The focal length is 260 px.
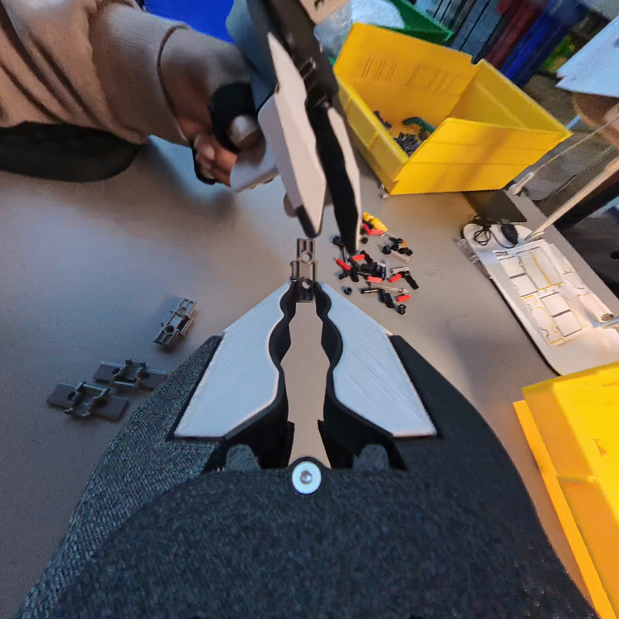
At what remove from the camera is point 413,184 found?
1.136 ft

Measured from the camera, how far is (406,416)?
0.221 ft

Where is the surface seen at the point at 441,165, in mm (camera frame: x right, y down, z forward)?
(167, -183, 329)

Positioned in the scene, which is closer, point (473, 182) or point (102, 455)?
point (102, 455)

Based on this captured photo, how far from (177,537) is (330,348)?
72 mm

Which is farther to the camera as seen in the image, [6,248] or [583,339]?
[583,339]

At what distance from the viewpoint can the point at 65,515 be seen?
128 millimetres

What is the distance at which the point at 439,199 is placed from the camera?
386 millimetres

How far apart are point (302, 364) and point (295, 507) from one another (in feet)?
0.508

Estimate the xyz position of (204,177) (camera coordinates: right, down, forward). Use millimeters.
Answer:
(-92, -116, 228)

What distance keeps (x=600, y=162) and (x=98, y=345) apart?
9.161 feet

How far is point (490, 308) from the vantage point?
0.987ft

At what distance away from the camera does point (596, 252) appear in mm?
2050

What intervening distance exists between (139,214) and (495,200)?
0.514 metres

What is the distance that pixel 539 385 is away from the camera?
0.204 metres

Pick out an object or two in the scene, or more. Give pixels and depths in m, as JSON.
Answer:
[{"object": "grey table", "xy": [100, 241], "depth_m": 0.203}, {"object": "yellow bin", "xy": [469, 151], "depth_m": 0.322}]

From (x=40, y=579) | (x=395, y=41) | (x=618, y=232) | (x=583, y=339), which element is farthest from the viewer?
(x=618, y=232)

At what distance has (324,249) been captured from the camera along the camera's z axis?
0.883 ft
